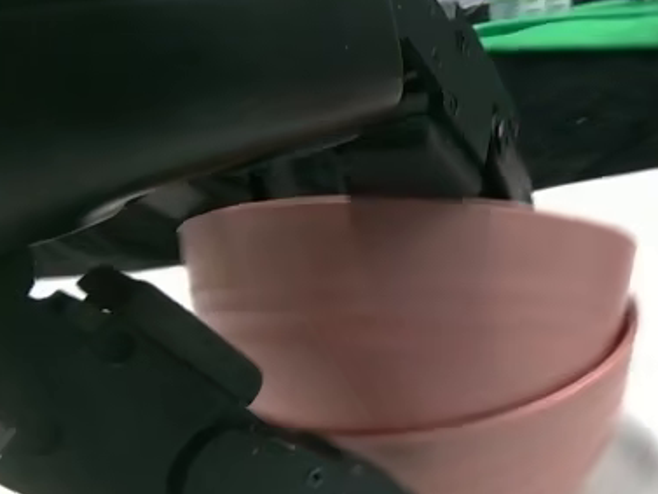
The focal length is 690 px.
From where the picture was taken, the point at [231, 459] is about 10.5 cm away.
Seen from the camera, the point at [585, 178] lies at a depth of 92.3 cm.
Of the point at [487, 255] and the point at [585, 384], the one with the larger depth is the point at [585, 384].
Of the point at [585, 311] and the point at [253, 149], the one in front from the camera's view is the point at [253, 149].
Relative to the camera, the point at [351, 274] sits at a depth of 12.8 cm.
